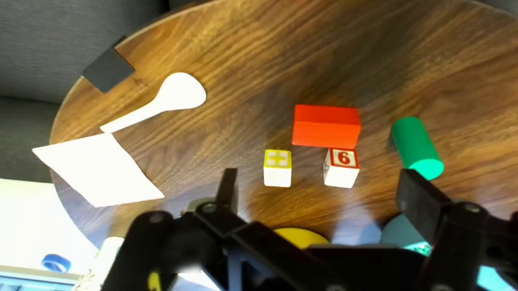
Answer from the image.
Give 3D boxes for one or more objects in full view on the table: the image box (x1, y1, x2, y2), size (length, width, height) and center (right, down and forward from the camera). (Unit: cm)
1. red rectangular block: [292, 105, 361, 149]; [5.9, 2.8, 3.0]; [6.2, -2.1, 28.4] cm
2. white toy block: [263, 149, 292, 187]; [3.0, 2.9, 3.0]; [2.1, 2.4, 33.2] cm

